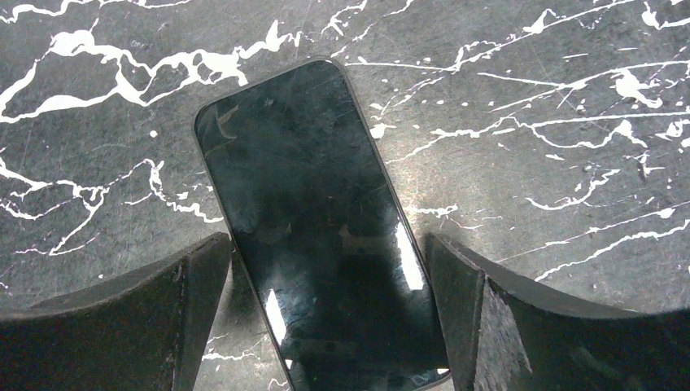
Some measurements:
Compute the depth of the dark phone at pixel column 321, row 236 in camera coordinates.
The depth is 15.3 centimetres.
how much farther is the point at column 101, row 228 compared to the point at column 81, row 357
The point at column 101, row 228 is farther by 9.6 centimetres.
Let me check the distance from the dark phone at pixel column 321, row 236 to the point at column 45, row 76.
The distance is about 15.0 centimetres.
What's the length of the vector from the point at column 34, row 110 to the point at column 552, row 340?
Around 21.9 centimetres, point to point.
Is the point at column 31, row 56 more in the foreground than the point at column 552, row 340?
No
For this image, is the point at column 34, row 110 less than 11 centimetres away from the camera?
No
is the point at column 393, row 41 further away than 9.8 centimetres from cam
Yes
The point at column 45, row 76: less than 8 centimetres from camera?
No
